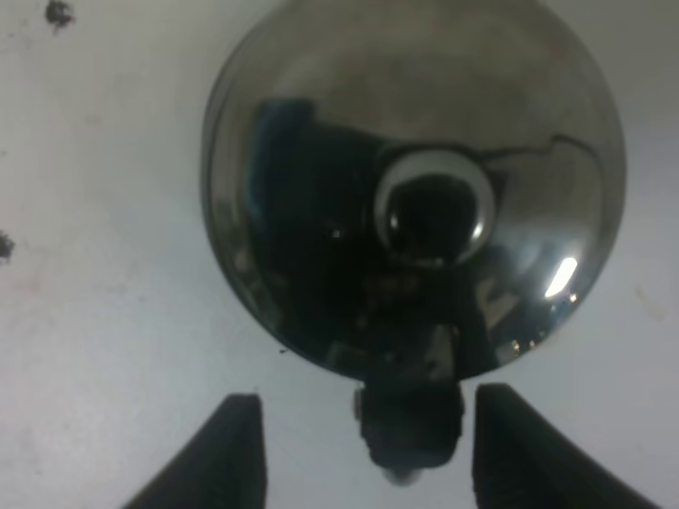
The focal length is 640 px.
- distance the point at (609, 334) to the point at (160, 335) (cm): 16.1
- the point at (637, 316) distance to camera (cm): 23.4
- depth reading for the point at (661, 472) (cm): 24.7
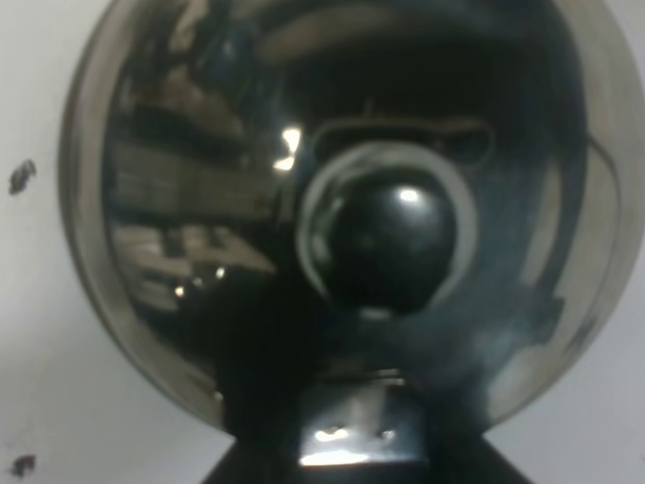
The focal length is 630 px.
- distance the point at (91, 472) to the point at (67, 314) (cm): 7.1
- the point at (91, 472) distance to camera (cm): 24.7
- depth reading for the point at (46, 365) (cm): 21.8
